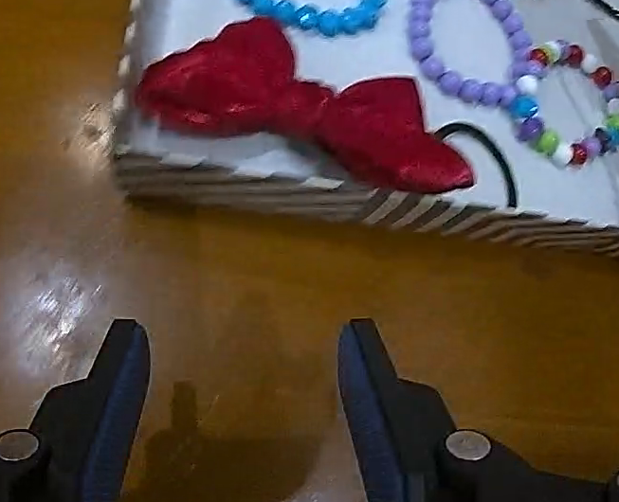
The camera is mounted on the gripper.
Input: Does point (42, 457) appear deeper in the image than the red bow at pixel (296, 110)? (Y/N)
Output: N
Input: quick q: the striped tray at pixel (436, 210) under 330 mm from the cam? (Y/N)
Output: Y
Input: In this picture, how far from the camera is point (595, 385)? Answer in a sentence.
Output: The range from the camera to point (595, 385) is 21.2 cm.
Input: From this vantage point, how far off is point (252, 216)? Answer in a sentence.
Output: The camera sees point (252, 216) at a depth of 19.9 cm.
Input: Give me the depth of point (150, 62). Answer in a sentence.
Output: The depth of point (150, 62) is 19.3 cm.
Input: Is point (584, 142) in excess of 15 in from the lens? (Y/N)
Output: N
